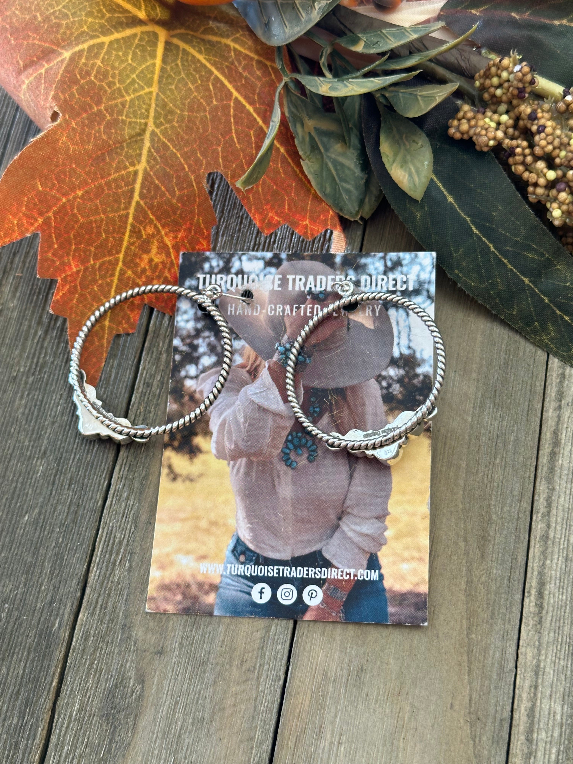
The twisted rope hoop near x=129, y=295 sits 28.4cm from the camera.
Relative to the camera, the photo of woman on card near x=281, y=472 sits at a depth of 26.8cm.
A string stretched from the silver hoop earring near x=405, y=421 to the twisted rope hoop near x=129, y=295 would measure 10.3cm.
From the image, the width of the silver hoop earring near x=405, y=421 is estimated at 5.1cm.
The twisted rope hoop near x=129, y=295 is approximately 5.1cm in width.
To fit around the photo of woman on card near x=281, y=472, the fingers should spread 8.4cm.
